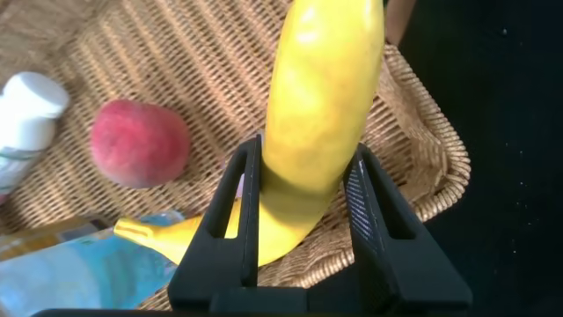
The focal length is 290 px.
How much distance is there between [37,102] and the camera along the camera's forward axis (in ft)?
0.790

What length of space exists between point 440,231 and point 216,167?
0.623 feet

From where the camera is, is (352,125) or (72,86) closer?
(352,125)

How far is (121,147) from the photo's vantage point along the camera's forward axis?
0.193 metres

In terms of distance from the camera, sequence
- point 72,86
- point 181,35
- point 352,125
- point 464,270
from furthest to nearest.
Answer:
point 72,86, point 181,35, point 464,270, point 352,125

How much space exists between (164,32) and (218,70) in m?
0.063

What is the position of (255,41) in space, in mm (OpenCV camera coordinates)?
(-20, -101, 241)

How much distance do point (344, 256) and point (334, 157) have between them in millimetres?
87

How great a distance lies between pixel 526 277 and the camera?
20.6 cm

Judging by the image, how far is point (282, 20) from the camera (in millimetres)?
235

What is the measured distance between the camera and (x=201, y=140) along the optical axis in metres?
0.256

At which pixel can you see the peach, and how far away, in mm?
(140, 140), 196 mm

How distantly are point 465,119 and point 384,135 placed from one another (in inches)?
2.36

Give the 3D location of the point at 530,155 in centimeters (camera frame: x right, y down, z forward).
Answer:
(18.1, -0.4, 20.5)

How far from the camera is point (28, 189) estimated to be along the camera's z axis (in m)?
0.301

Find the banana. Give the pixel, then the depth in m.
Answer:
[321, 123], 0.097 m

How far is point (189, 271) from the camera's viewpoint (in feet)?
0.237

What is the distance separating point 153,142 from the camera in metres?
0.202

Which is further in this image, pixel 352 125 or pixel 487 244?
pixel 487 244
